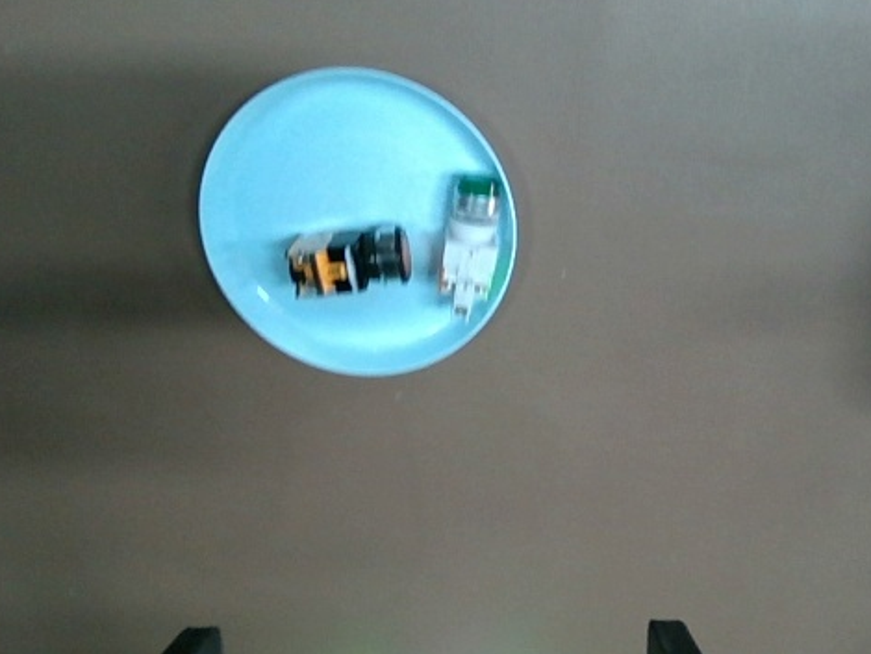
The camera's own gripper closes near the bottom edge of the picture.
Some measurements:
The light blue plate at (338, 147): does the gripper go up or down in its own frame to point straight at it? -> up
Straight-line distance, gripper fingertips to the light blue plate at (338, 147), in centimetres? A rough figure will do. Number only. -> 32
